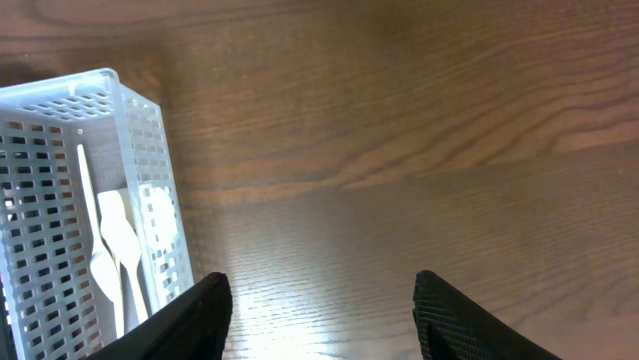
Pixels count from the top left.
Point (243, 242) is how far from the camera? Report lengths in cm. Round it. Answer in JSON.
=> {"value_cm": 35}
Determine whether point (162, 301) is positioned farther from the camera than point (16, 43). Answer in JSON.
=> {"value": false}
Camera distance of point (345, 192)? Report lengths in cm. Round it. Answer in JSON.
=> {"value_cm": 34}
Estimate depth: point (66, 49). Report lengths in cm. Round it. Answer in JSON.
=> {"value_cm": 34}
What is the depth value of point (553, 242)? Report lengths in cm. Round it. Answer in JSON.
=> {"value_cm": 34}
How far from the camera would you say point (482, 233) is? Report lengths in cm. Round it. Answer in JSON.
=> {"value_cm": 34}
